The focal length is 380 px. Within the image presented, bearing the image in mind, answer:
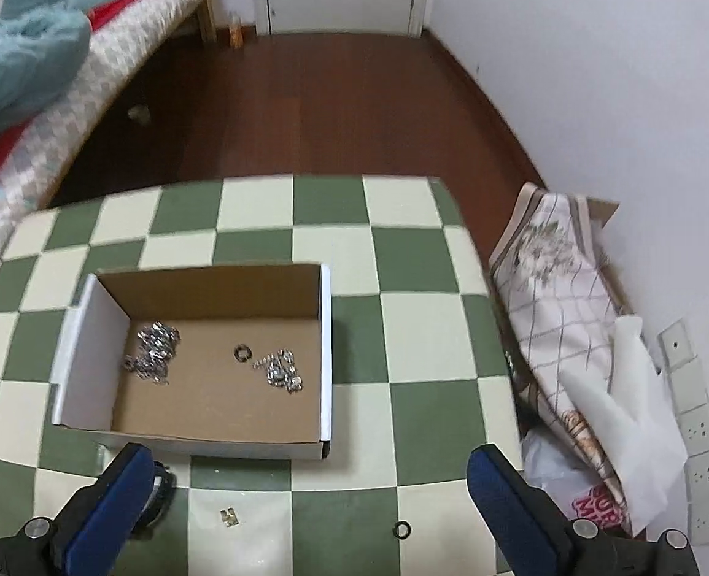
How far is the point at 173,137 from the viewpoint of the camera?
1160mm

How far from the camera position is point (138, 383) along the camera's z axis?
0.863 feet

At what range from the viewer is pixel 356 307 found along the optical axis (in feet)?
1.050

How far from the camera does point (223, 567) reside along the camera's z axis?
0.196 meters

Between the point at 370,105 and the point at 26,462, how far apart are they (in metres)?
1.449

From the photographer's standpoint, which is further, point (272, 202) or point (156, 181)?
point (156, 181)

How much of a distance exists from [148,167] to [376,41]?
1448mm

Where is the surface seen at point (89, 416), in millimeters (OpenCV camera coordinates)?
(-189, 88, 211)

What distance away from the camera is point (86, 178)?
1032 millimetres

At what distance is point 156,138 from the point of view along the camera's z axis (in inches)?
45.66

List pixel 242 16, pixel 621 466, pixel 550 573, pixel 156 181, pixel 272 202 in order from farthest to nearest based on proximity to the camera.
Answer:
pixel 242 16 → pixel 156 181 → pixel 621 466 → pixel 272 202 → pixel 550 573

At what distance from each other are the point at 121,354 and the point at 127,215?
0.178 metres

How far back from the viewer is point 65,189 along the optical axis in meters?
1.003

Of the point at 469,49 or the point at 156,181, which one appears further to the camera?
the point at 469,49

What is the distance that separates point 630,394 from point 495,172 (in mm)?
895

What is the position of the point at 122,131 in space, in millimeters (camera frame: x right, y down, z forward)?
(-872, -650, 1190)

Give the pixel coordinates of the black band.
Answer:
(162, 489)

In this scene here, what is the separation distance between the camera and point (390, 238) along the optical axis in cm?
36.6
